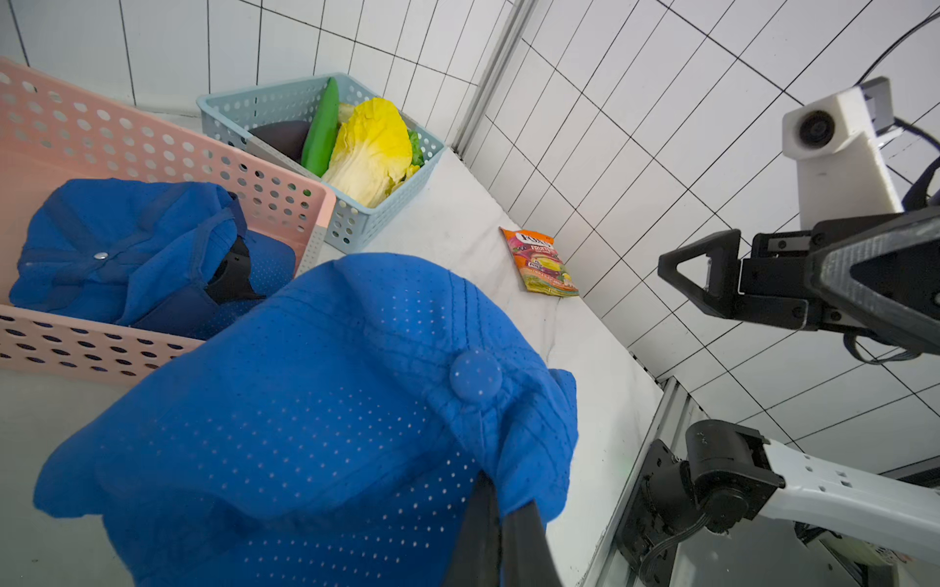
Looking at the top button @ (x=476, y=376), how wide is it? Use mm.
15 mm
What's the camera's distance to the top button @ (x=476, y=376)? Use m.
0.093 m
